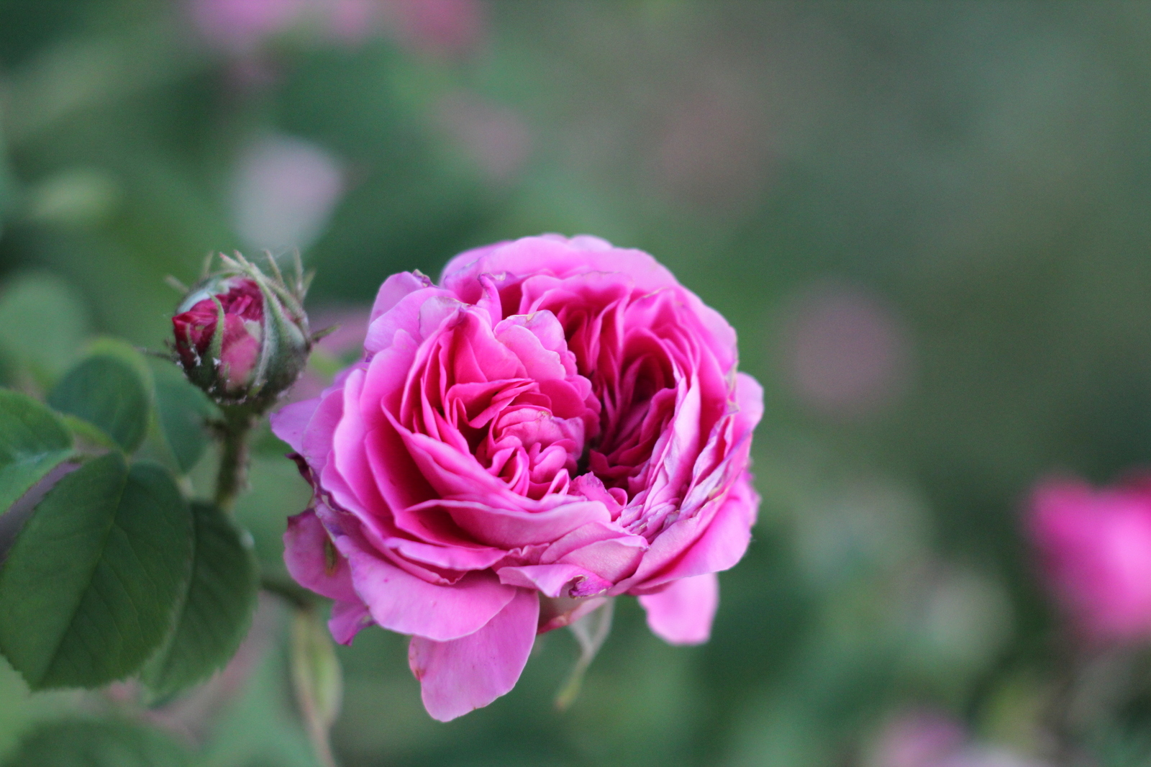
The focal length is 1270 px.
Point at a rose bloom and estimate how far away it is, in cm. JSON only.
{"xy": [525, 460], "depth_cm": 17.6}
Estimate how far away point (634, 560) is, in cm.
17.2
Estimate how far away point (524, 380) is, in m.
0.181
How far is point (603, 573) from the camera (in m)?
0.172
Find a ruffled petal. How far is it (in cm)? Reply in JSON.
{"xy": [423, 596], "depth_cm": 16.7}
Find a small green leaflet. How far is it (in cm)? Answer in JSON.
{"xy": [208, 606], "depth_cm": 19.4}
